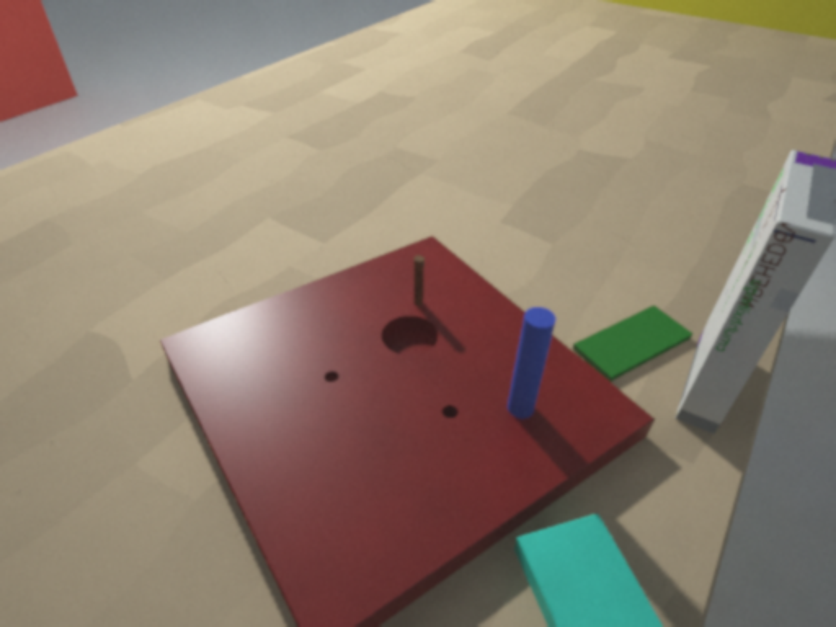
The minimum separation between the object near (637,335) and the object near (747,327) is 5 millimetres.
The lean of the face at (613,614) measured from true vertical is 90°.
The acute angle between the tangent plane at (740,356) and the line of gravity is 0°.
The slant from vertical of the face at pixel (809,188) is 90°.
